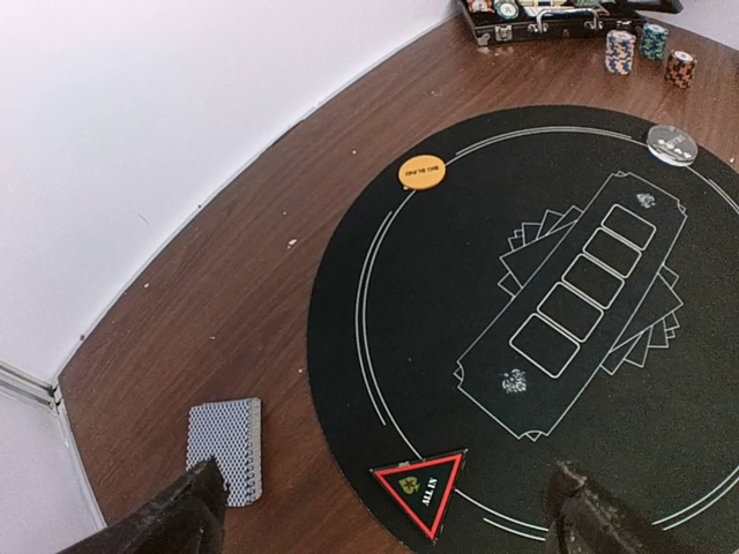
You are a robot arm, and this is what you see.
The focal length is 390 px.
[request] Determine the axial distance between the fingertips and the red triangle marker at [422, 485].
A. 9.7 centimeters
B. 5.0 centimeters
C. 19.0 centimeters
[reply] A
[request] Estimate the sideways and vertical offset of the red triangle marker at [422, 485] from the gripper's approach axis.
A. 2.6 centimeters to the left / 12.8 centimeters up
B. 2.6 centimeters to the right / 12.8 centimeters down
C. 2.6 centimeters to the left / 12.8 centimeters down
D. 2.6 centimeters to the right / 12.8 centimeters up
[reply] B
